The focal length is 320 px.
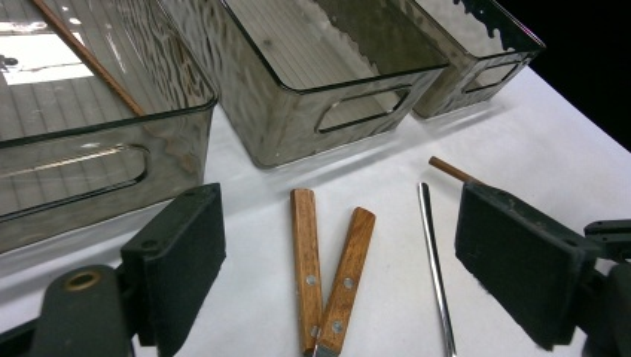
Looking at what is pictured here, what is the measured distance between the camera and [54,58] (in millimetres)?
220

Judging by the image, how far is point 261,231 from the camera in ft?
0.669

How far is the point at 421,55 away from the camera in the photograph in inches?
10.37

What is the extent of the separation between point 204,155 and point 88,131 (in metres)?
0.063

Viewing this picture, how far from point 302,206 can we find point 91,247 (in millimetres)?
118

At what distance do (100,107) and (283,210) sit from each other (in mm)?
138

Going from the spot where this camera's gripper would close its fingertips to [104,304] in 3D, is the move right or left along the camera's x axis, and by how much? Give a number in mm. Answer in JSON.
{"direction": "left", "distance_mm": 46}

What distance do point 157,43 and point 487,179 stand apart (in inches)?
11.74

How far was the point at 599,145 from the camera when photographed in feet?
1.406

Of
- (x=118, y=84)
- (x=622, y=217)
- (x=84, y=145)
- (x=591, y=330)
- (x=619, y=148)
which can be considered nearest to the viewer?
(x=591, y=330)

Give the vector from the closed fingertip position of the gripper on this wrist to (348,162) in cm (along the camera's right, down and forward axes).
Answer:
(1.8, -2.0, 14.8)

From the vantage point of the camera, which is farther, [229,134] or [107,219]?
[229,134]

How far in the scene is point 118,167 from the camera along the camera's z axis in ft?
0.630

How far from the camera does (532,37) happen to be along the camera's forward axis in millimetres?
351

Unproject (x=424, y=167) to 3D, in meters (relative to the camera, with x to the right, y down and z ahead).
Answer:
(0.098, -0.010, 0.290)

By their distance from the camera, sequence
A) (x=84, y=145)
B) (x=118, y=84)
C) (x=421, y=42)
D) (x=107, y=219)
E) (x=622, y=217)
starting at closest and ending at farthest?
(x=84, y=145), (x=107, y=219), (x=118, y=84), (x=421, y=42), (x=622, y=217)

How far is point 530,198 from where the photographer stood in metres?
0.316

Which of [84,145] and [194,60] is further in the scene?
[194,60]

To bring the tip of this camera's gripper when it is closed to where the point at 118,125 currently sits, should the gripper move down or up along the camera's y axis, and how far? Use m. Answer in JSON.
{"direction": "up", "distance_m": 0.028}

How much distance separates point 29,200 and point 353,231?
0.181 metres

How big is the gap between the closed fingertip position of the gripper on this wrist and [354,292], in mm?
92

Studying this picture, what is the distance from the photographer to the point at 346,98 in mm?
202

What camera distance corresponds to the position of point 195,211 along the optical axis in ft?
0.265

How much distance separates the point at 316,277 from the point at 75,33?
0.818 ft

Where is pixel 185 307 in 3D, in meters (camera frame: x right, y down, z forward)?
(-0.030, 0.030, 0.075)

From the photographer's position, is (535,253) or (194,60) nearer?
(535,253)

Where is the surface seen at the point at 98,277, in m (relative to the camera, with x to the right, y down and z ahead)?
(-0.041, 0.019, 0.061)
